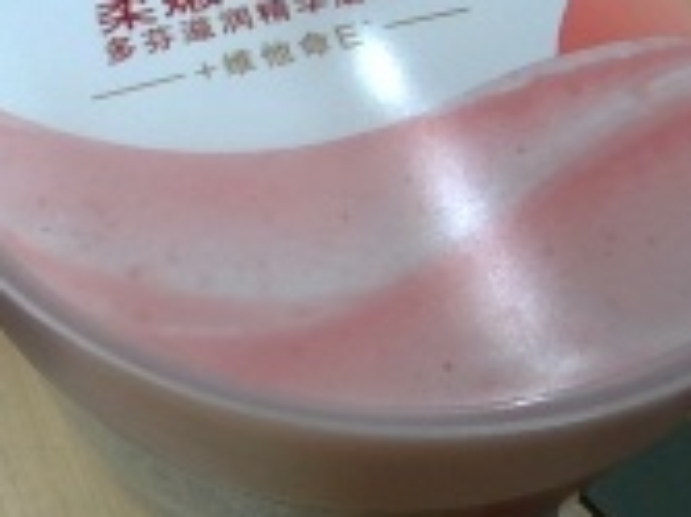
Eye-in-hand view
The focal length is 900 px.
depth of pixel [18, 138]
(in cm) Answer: 6.7
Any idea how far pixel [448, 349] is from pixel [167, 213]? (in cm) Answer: 2.2
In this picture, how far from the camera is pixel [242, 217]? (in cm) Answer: 6.4
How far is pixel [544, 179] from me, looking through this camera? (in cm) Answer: 6.8
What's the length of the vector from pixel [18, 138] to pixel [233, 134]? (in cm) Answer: 1.6
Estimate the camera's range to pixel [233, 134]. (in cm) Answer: 6.7
